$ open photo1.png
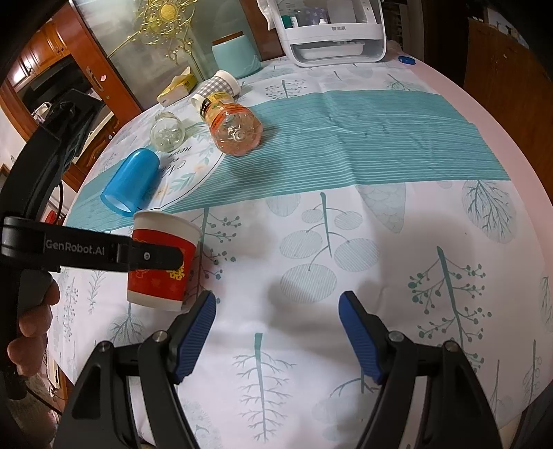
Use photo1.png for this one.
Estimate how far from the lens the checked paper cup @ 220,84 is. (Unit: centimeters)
32.0 centimeters.
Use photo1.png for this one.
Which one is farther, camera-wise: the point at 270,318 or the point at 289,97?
The point at 289,97.
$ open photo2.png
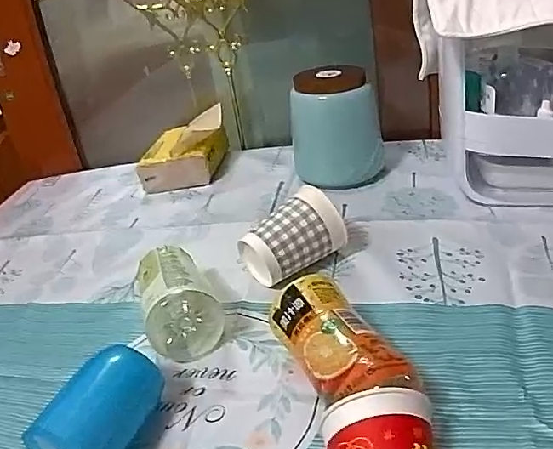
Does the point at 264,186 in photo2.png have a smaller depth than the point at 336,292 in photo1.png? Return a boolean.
False
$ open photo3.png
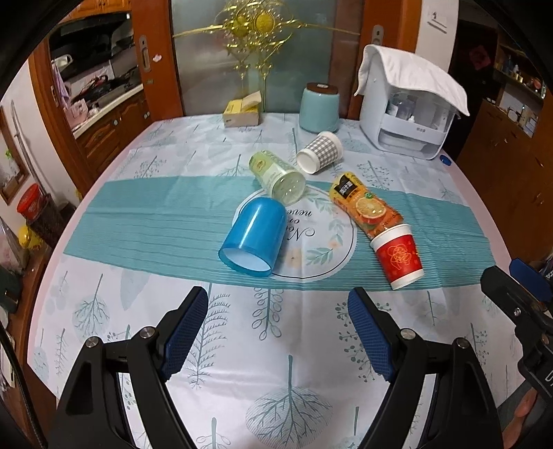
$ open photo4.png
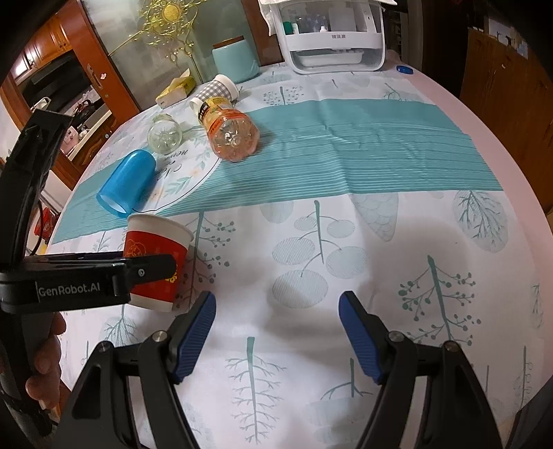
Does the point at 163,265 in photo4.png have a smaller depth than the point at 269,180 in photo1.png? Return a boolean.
True
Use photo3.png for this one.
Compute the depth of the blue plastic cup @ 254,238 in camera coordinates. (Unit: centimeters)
25.4 centimeters.
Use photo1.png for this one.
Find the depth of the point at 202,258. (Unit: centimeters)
20.0 centimeters.
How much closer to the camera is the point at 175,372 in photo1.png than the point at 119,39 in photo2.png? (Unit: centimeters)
72.7 centimeters.
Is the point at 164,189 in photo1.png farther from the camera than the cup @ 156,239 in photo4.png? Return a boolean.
True
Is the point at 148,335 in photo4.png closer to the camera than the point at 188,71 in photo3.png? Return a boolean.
True
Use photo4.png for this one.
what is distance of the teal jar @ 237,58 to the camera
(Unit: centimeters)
38.6 centimeters.
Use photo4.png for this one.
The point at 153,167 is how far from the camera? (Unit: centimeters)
28.1 centimeters.
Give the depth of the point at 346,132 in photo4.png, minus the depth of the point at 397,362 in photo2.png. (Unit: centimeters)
-5.3 centimeters.
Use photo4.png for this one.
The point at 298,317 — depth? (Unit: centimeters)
15.5 centimeters.
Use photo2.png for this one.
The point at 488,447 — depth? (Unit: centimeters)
29.9 centimeters.
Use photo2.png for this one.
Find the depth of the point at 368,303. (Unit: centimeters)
44.5 centimeters.
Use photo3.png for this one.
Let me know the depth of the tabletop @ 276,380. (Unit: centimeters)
20.4 centimeters.
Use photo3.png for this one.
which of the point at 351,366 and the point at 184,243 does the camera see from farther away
The point at 184,243.
